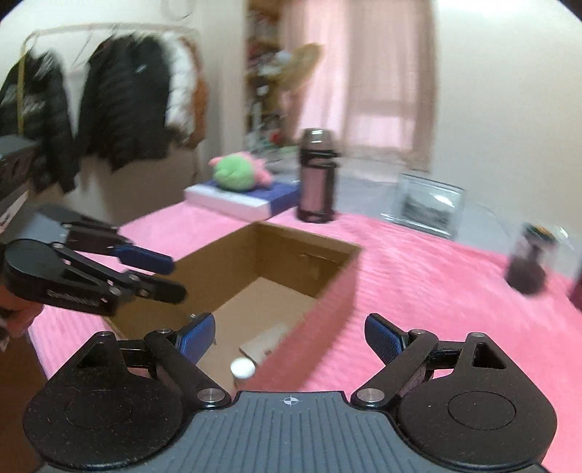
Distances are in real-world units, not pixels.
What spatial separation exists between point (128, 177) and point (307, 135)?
1.270m

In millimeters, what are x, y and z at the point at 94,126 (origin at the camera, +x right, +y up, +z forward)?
(-972, 620, 1003)

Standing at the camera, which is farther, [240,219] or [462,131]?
[462,131]

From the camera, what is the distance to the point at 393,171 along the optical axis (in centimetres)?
170.6

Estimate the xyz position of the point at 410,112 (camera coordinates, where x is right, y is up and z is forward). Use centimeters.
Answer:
(92.0, 104.0, 171.9)

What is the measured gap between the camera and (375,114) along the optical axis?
1.896 metres

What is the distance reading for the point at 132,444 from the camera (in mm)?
37

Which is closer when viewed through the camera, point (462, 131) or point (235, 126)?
point (462, 131)

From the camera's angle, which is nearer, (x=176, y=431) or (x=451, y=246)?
(x=176, y=431)

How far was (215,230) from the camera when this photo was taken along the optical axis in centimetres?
75.9

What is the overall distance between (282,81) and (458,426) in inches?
81.82

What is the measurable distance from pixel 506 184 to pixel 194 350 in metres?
1.457

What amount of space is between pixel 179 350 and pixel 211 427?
44 mm

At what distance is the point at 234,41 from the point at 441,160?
5.580ft

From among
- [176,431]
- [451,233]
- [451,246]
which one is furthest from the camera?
[451,233]

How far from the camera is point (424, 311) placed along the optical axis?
436mm

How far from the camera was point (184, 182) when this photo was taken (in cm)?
180.2

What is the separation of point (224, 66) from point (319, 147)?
4.971 feet

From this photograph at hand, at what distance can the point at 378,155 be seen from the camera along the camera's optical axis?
2011mm

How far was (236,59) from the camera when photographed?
1.703 meters

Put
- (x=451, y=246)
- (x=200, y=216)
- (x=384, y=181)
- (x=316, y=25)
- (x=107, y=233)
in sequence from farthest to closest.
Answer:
1. (x=316, y=25)
2. (x=384, y=181)
3. (x=200, y=216)
4. (x=451, y=246)
5. (x=107, y=233)

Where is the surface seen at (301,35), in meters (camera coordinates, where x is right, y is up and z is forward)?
(0.117, 1.932, 1.887)

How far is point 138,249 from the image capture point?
205 millimetres
